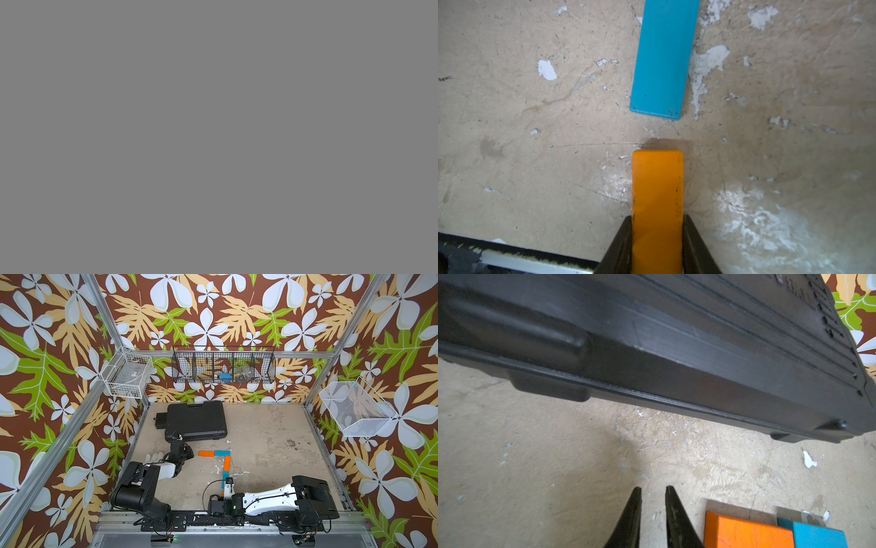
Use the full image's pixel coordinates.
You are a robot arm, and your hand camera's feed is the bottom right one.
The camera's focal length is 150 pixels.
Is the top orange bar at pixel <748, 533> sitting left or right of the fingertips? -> Right.
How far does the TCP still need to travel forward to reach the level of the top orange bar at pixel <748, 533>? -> Around 0.006 meters.
